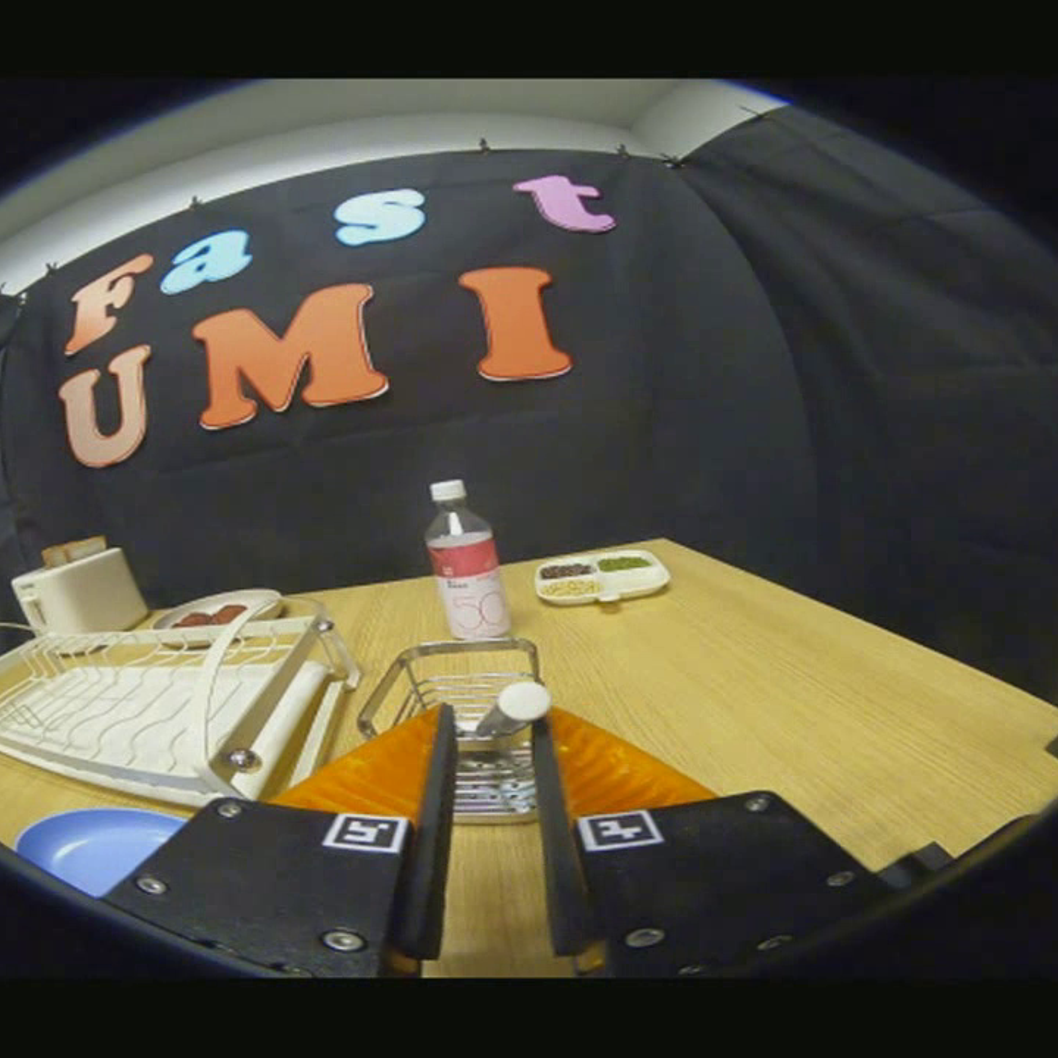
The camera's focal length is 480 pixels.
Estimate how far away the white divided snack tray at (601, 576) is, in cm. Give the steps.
Physical span ≈ 16.7 cm
Edge pixels: (532, 584), (668, 571)
Span in the image = √((668 - 532)² + (584 - 571)²) = 137 px
Distance from the camera = focal length × physical span / span in the image = 480 × 16.7 / 137 = 58.5 cm
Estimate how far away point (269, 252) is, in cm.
63.8
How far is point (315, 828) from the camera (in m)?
0.071
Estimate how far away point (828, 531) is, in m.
0.717
